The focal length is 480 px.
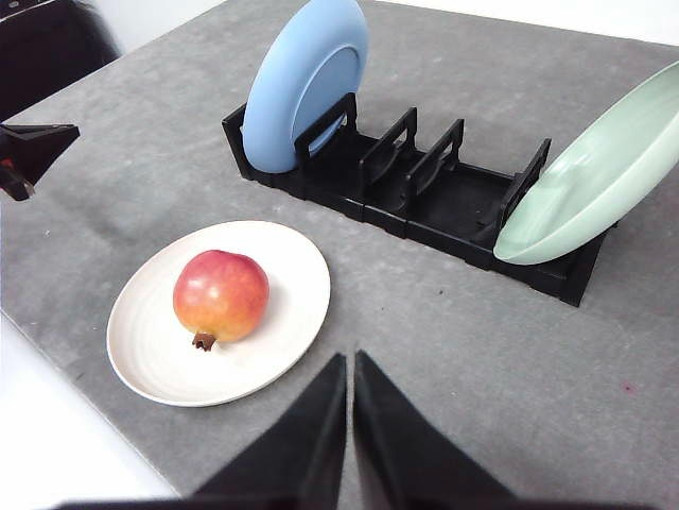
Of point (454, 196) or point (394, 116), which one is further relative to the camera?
point (394, 116)

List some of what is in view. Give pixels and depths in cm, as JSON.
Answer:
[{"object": "pomegranate", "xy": [221, 296], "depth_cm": 37.7}, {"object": "grey table", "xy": [477, 352], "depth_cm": 39.0}, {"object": "white plate", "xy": [288, 271], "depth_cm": 46.9}]

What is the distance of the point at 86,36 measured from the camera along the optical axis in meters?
1.50

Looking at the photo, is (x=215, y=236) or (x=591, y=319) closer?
(x=591, y=319)

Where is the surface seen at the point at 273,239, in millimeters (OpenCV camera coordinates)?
(-77, -14, 490)

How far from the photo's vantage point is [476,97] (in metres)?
0.64

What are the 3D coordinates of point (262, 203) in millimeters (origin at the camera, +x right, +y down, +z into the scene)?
(-100, -58, 554)

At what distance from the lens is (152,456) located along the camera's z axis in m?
0.37

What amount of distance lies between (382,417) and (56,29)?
67.98 inches

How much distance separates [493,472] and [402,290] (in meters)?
0.17

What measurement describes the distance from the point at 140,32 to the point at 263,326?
52.89 inches

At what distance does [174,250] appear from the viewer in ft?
1.62

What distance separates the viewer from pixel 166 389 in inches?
15.28

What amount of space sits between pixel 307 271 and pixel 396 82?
1.203 feet

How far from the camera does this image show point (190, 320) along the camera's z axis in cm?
38.3

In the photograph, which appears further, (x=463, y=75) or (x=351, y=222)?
(x=463, y=75)

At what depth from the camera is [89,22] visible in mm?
1496

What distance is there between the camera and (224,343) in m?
0.42
